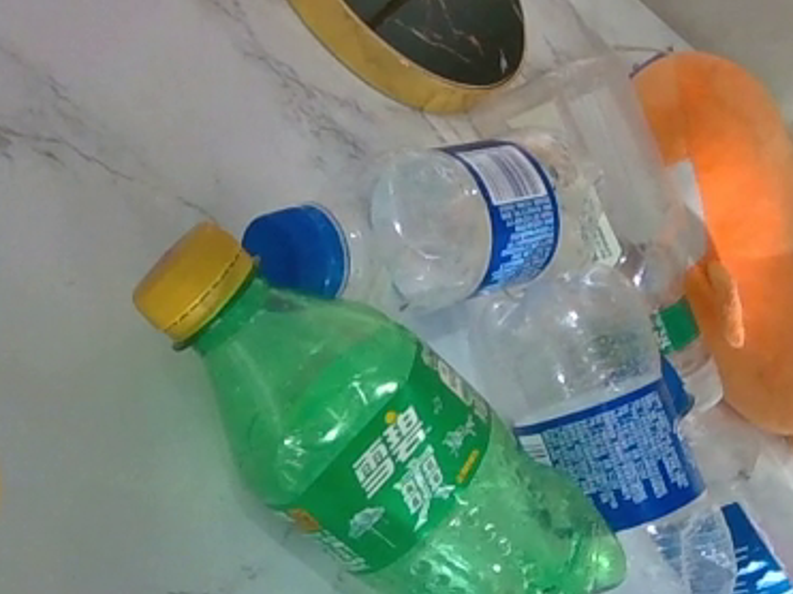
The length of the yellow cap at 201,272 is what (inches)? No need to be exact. 1
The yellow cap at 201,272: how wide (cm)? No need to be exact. 2
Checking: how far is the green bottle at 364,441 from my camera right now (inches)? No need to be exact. 8
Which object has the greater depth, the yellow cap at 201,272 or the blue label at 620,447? blue label
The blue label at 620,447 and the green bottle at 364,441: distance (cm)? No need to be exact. 11
